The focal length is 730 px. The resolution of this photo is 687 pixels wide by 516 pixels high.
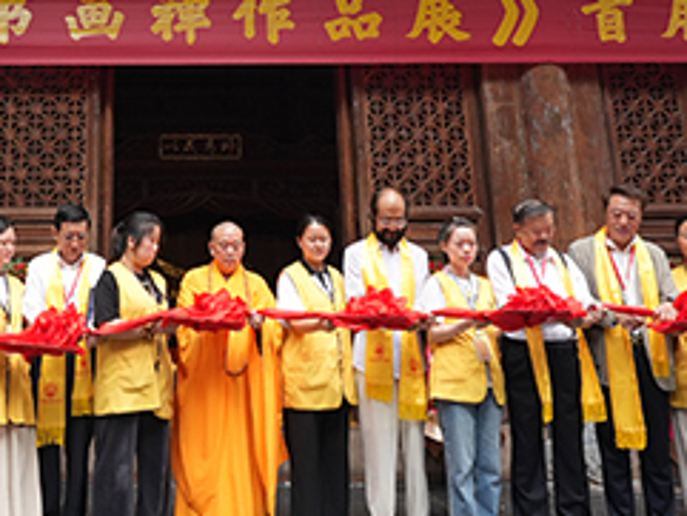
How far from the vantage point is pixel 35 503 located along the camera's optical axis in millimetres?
3548

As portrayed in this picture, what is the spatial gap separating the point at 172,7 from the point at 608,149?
3682 millimetres

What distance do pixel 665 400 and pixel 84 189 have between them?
13.3 ft

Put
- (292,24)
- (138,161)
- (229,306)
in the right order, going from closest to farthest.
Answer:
(229,306), (292,24), (138,161)

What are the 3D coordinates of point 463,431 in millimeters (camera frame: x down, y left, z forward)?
(855, -562, 4022)

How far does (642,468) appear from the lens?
4279 millimetres

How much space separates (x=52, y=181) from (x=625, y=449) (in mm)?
4195

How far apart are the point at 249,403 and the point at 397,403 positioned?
81 centimetres

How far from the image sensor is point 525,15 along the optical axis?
6014 millimetres

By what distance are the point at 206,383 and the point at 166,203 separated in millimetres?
6324

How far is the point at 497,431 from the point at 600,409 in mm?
523

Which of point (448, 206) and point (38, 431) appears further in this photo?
point (448, 206)

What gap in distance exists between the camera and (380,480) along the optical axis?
13.4ft

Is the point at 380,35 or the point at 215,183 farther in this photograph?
the point at 215,183

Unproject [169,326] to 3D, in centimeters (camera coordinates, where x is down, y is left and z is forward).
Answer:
(33, 90, 365)

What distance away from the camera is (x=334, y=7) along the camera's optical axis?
18.9 ft

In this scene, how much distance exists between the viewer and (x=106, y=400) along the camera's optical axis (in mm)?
3585

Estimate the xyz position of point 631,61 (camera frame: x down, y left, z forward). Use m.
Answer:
(-1.63, -2.26, 6.20)

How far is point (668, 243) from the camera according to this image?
618 centimetres

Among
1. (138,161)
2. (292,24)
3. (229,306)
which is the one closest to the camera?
(229,306)

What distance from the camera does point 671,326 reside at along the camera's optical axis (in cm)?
405

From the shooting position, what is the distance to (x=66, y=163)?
546cm

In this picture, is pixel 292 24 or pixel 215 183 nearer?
pixel 292 24
